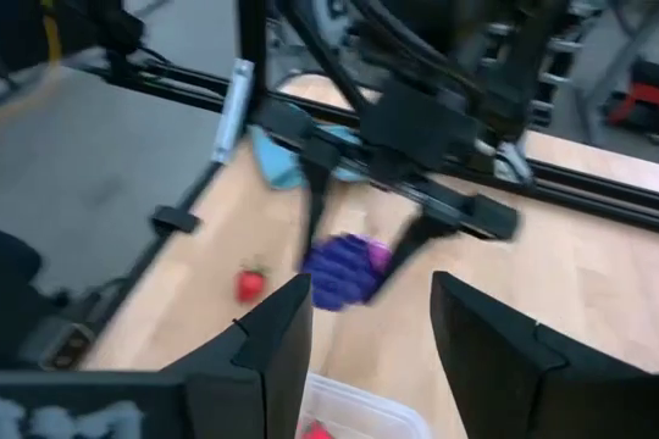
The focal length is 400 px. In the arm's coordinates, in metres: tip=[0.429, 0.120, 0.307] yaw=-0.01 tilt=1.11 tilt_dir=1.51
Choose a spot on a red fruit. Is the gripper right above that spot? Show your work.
Red fruit: at (250, 285)
Going straight down, the gripper lands: below the image
Gap right in the image ≈ -0.076 m
Gap up in the image ≈ 0.181 m
Image right, in the arm's axes = (cos(yaw), sin(yaw)) = (cos(-0.01), sin(-0.01)) = (1.000, -0.010)
Image up, in the arm's axes = (-sin(yaw), cos(yaw)) = (0.010, 1.000)
Move = gap right × image right + gap up × image up = -0.076 × (1.000, -0.010) + 0.181 × (0.010, 1.000) = (-0.074, 0.182) m
Goal = tip + move = (0.429, 0.120) + (-0.074, 0.182) = (0.355, 0.302) m
Length of the move = √((-0.074)² + 0.182²) = 0.196 m
Lined up (within 0.02 m)? 0.196 ≥ 0.02, so no
